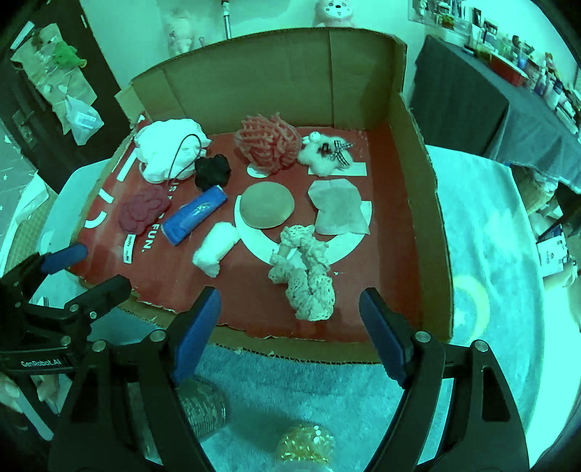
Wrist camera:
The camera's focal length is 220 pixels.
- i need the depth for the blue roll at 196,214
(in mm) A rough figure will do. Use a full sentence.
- In this image, the depth of the blue roll at 196,214 is roughly 213 millimetres.
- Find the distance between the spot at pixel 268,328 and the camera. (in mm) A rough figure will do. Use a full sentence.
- The depth at the spot at pixel 268,328 is 166 millimetres.
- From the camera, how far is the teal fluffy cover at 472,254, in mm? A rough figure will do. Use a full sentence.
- The camera sees the teal fluffy cover at 472,254 at a depth of 171 millimetres.
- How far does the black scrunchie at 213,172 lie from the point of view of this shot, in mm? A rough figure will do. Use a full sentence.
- The z-distance from the camera to the black scrunchie at 213,172 is 225 millimetres.
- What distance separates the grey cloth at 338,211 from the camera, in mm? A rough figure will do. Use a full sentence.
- The distance between the lens and the grey cloth at 338,211 is 199 millimetres.
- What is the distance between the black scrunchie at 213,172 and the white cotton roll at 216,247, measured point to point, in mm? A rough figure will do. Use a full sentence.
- Measured point to point, the black scrunchie at 213,172 and the white cotton roll at 216,247 are 88 millimetres apart.
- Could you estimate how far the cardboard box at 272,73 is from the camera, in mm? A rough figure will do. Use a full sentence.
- Relative to the camera, the cardboard box at 272,73 sits at a depth of 212 millimetres.
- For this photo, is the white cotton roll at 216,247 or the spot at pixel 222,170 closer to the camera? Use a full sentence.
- In the comparison between the white cotton roll at 216,247 and the spot at pixel 222,170, the closer to the camera is the white cotton roll at 216,247.
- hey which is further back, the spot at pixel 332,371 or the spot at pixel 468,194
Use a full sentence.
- Comparing the spot at pixel 468,194 and the spot at pixel 332,371, the more distant object is the spot at pixel 468,194.
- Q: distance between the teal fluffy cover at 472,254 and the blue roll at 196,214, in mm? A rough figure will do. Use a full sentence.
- distance from the teal fluffy cover at 472,254 to the blue roll at 196,214 is roughly 286 millimetres
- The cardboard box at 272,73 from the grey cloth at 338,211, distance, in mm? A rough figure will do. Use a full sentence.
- As the crow flies, the cardboard box at 272,73 to the grey cloth at 338,211 is 177 millimetres.
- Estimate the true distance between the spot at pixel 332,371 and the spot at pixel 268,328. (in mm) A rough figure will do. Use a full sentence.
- The direct distance between the spot at pixel 332,371 and the spot at pixel 268,328 works out to 62 millimetres.
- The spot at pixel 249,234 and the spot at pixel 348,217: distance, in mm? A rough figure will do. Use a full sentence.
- The straight-line distance between the spot at pixel 249,234 and the spot at pixel 348,217 is 94 millimetres.
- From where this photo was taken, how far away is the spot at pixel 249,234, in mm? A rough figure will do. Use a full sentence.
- The spot at pixel 249,234 is at a depth of 211 millimetres.
